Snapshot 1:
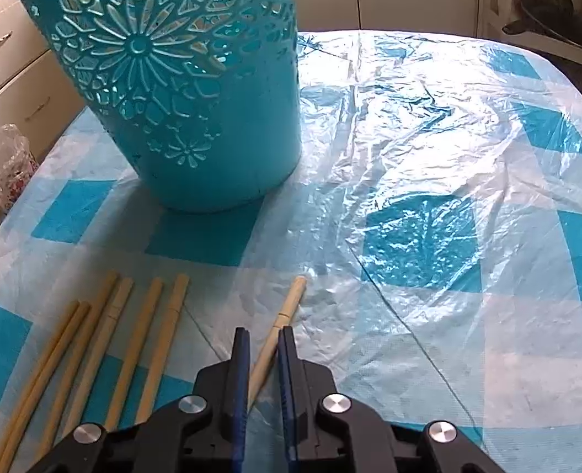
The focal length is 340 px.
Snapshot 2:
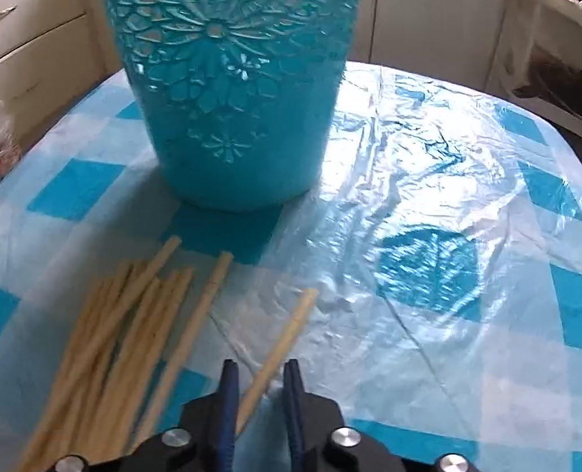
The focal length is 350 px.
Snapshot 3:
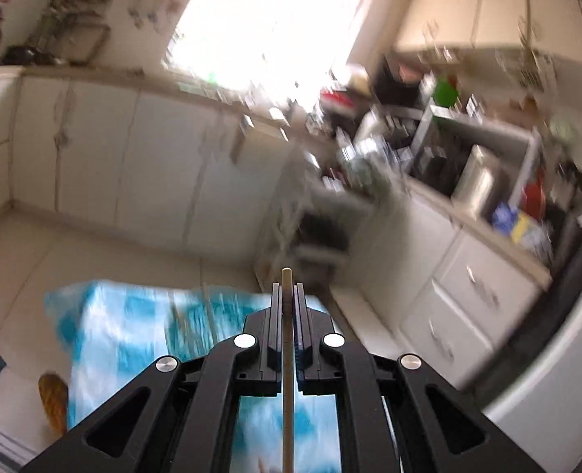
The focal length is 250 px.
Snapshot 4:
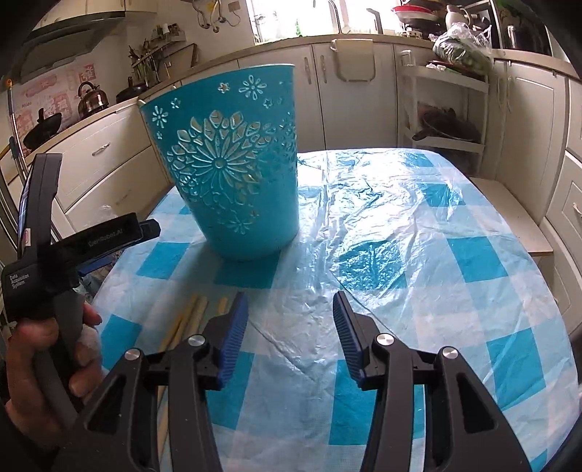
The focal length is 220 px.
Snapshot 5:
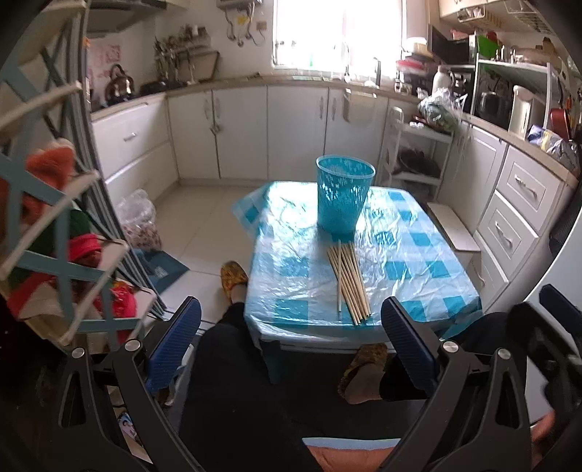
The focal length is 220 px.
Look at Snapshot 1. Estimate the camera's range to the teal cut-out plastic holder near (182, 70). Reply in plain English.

114 mm, roughly.

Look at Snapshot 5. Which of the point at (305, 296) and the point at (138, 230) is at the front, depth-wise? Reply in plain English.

The closer one is the point at (305, 296).

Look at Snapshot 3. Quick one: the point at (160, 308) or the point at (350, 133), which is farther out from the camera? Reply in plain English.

That would be the point at (350, 133).

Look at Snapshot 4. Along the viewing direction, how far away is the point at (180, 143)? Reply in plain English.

The point at (180, 143) sits about 128 mm away.

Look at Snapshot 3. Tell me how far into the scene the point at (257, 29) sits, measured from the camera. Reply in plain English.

The point at (257, 29) sits about 1237 mm away.

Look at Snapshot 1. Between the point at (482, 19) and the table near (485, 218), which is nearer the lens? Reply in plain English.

Looks like the table near (485, 218).

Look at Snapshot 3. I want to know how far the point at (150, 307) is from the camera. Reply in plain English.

About 369 mm from the camera.

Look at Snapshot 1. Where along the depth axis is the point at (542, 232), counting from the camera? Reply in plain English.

146 mm from the camera.

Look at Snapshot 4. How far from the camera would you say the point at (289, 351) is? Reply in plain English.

About 141 mm from the camera.

